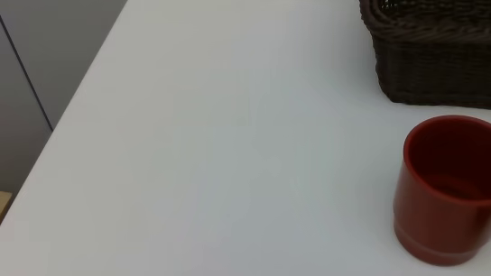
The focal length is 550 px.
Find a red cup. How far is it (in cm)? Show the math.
Position in the image: (464, 170)
Edges: (408, 251), (488, 122)
Apparent span = √((488 - 408)² + (251 - 122)²) = 152 px
Physical span ≈ 11.0 cm
Distance = focal length × physical span / apparent span = 550 × 11.0 / 152 = 39.8 cm
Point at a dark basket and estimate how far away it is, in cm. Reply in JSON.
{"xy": [472, 29], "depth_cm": 43.5}
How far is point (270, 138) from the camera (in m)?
0.49
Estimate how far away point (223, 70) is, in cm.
54.3
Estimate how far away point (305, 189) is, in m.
0.45
